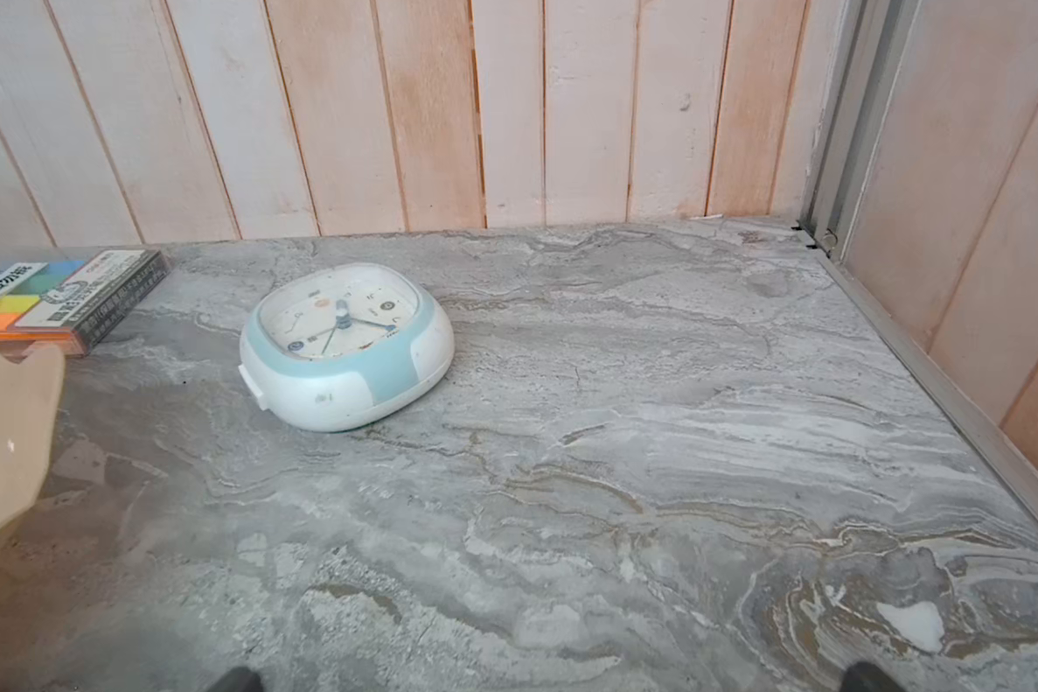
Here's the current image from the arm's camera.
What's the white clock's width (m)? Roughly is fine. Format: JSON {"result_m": 0.10}
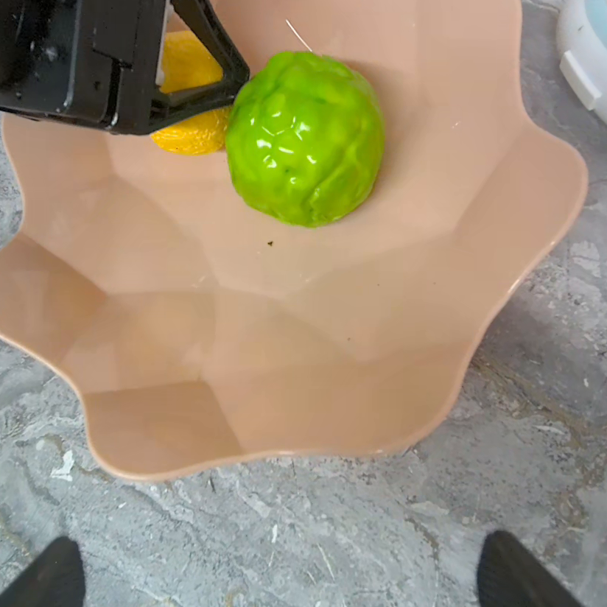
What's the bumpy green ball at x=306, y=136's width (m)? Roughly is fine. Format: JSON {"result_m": 0.07}
